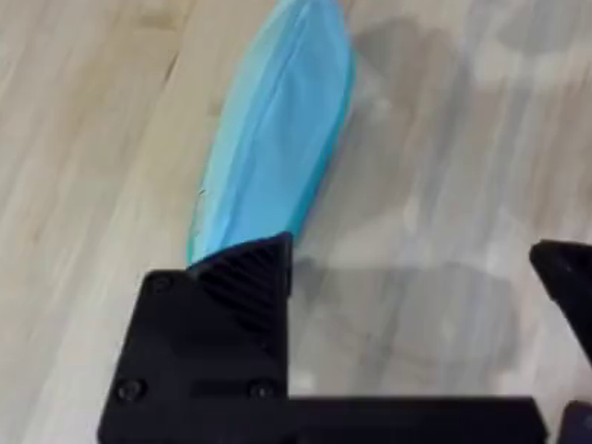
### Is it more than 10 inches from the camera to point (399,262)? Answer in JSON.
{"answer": true}

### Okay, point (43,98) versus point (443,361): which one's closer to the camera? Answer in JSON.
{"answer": "point (443,361)"}

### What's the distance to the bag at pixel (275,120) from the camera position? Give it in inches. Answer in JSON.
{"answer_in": 14.4}

